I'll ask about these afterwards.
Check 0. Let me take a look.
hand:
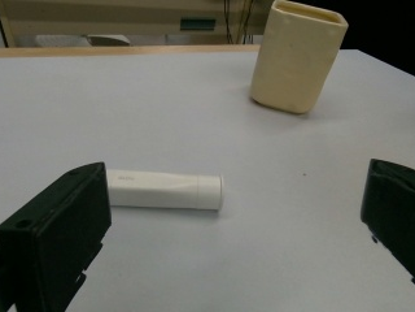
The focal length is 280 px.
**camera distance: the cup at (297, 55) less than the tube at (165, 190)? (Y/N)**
N.

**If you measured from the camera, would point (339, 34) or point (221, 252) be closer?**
Point (221, 252).

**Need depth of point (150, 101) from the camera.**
325 mm.

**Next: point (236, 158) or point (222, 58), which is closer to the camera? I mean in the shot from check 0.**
Point (236, 158).

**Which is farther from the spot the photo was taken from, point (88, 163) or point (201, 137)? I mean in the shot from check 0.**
Point (201, 137).

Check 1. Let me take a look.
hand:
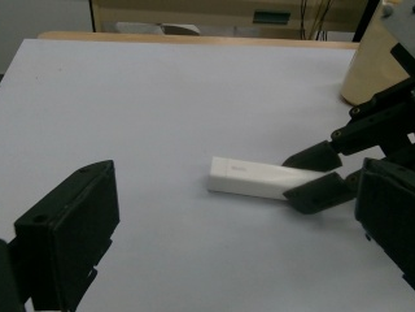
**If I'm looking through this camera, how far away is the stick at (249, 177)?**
204 mm.

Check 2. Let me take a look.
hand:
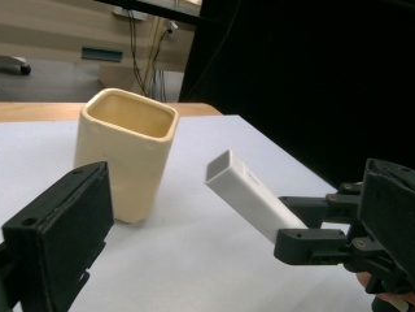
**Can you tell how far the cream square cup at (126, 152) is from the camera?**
242 mm.

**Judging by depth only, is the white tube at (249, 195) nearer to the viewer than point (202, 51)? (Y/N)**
Y.

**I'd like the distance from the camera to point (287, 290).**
291 mm.

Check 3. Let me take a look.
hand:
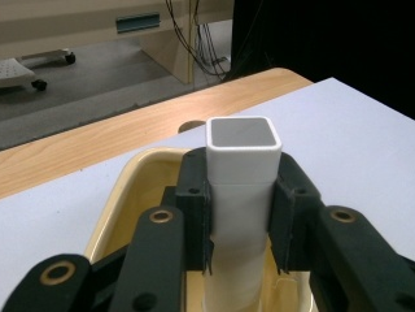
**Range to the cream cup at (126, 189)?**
124 mm.

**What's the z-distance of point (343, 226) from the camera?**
66 mm.

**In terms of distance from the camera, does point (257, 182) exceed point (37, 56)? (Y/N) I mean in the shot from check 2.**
N.

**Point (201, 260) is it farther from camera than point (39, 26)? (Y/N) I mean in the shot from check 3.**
N.

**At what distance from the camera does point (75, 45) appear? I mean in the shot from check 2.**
1374 mm.

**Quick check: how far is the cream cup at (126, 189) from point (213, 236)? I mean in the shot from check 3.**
49 mm.

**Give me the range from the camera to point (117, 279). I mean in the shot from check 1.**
155 mm.

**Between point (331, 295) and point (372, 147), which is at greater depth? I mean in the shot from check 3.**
Point (372, 147).

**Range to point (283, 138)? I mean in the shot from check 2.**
1441 mm.

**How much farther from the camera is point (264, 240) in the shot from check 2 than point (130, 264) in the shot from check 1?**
181 mm.

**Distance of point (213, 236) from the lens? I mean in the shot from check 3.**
95 mm.

